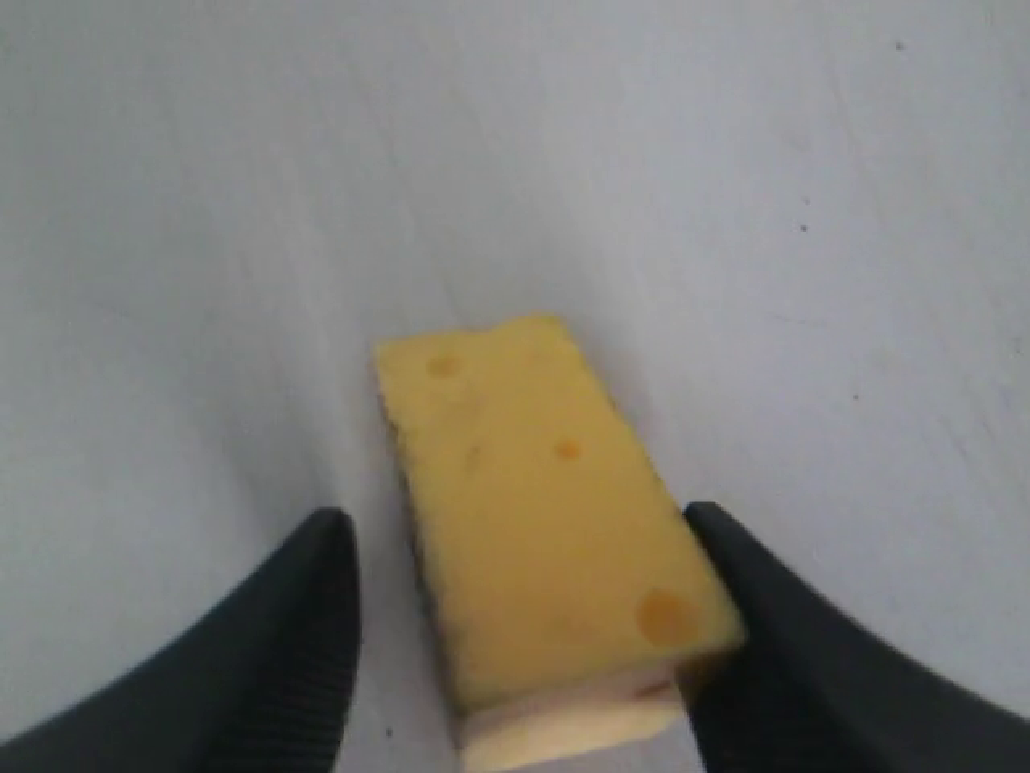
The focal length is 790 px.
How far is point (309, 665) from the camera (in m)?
0.088
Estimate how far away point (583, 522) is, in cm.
10.1
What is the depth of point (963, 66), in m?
0.174
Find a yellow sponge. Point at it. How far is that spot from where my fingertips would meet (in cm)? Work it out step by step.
Where the fingertips would meet: at (508, 563), depth ~ 12.0 cm
Yellow sponge: at (539, 517), depth ~ 10.2 cm
Ahead = object depth - fingertip depth = 10.2 - 12.0 = -1.8 cm
Right of the fingertips ~ 0.4 cm
Down from the fingertips ~ -1.1 cm
Total distance = sqrt(ahead**2 + right**2 + down**2) = sqrt((-1.8)**2 + 0.4**2 + (-1.1)**2) = 2.1 cm
